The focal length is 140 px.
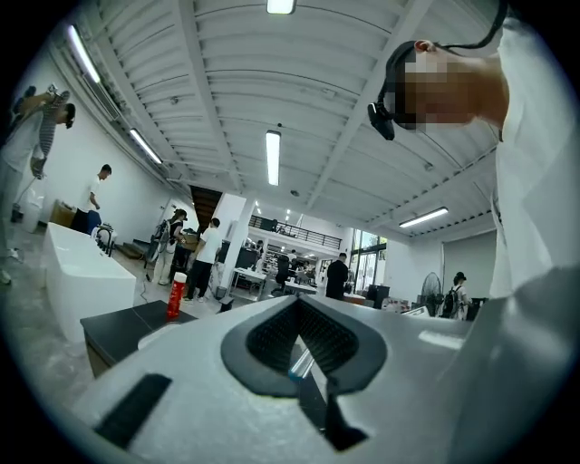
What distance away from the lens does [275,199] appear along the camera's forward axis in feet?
12.094

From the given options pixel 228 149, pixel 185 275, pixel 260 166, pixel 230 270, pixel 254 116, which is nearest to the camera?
pixel 185 275

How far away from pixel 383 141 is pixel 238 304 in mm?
3929

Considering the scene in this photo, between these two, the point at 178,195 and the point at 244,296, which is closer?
the point at 244,296

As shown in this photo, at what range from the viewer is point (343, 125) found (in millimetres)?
1419

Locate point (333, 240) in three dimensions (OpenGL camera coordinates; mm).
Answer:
(1762, -421, -5722)

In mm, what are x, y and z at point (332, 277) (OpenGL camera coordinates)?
(887, -1065, -2940)

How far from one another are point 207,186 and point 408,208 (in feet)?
16.963

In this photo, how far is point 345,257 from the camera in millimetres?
3138

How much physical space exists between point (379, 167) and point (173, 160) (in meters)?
4.474

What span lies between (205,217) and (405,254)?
7.412 m

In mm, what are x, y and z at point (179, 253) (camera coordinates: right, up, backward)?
(-2831, -565, -2834)

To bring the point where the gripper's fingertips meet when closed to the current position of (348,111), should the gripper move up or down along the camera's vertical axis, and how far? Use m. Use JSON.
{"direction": "up", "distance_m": 1.440}

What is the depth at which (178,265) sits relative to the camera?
2749 mm

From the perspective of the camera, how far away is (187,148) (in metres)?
2.389

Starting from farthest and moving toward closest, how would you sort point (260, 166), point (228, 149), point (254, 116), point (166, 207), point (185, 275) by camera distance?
point (166, 207) → point (260, 166) → point (228, 149) → point (254, 116) → point (185, 275)

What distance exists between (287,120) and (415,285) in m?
5.536

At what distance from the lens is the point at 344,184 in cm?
253.9

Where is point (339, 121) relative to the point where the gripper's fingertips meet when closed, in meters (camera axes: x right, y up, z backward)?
(0.569, 1.412, -1.277)

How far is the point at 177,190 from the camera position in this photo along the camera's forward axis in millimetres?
4296

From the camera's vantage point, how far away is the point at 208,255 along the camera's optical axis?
7.541 feet

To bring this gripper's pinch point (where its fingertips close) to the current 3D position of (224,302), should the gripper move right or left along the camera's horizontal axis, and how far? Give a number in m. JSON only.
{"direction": "left", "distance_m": 0.315}

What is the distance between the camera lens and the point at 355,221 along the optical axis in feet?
12.650

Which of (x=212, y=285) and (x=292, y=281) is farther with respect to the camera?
(x=292, y=281)

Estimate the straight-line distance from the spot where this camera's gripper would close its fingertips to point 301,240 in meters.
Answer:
5.483

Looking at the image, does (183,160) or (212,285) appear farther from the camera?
(183,160)

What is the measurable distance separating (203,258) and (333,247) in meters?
4.819
